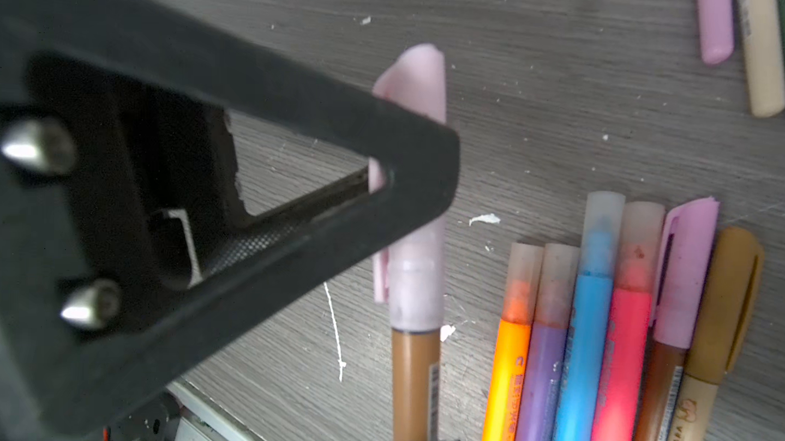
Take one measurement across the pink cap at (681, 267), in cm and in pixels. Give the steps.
Real size ≈ 5.6 cm
Edge pixels: (667, 344), (694, 201)
Apparent size = √((694 − 667)² + (344 − 201)²) = 146 px
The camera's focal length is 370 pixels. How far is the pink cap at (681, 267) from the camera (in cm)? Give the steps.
Depth = focal length × real size / apparent size = 370 × 5.6 / 146 = 14.2 cm
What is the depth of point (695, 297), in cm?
14.8
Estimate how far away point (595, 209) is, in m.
0.17
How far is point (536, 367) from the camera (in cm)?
16.9
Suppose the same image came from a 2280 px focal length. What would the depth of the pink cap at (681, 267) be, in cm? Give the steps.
Depth = focal length × real size / apparent size = 2280 × 5.6 / 146 = 87.5 cm
